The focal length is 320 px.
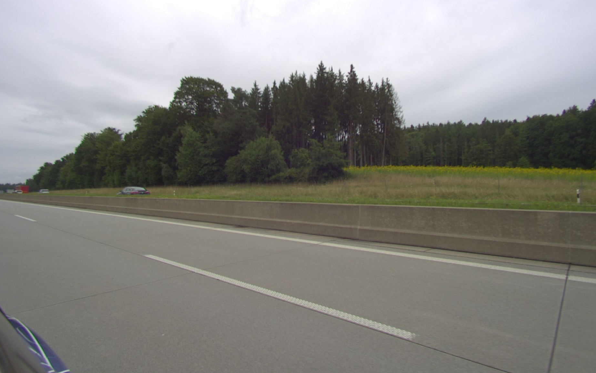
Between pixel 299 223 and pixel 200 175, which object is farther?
pixel 200 175

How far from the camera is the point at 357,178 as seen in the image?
168ft

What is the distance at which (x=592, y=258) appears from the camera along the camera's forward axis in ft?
19.7

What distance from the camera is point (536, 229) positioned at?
6.59m

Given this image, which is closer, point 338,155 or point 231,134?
point 338,155

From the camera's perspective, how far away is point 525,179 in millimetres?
38831

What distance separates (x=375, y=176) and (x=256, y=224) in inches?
1567

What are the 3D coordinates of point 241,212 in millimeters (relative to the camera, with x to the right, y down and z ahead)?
(-2265, 1001, 12815)

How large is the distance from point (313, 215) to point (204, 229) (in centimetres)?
415

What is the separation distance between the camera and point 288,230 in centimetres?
1098

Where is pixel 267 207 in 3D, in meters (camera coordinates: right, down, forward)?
(-1.14, 0.76, 11.81)

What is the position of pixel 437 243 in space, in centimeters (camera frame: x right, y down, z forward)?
(334, 133, 778)

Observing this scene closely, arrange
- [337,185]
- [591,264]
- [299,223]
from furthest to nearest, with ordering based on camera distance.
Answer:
[337,185], [299,223], [591,264]

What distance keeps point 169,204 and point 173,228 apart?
17.8 ft

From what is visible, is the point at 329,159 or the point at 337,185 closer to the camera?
the point at 337,185

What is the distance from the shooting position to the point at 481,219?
7.25 meters

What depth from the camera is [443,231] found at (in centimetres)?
773

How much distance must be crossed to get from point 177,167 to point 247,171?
29.0 meters

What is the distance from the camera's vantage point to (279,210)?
37.3 ft

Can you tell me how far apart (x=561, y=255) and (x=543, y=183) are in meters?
31.7

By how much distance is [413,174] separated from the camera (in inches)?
1999

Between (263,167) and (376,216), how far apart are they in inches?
2132

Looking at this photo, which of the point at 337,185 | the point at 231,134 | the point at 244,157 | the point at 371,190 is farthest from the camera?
the point at 231,134
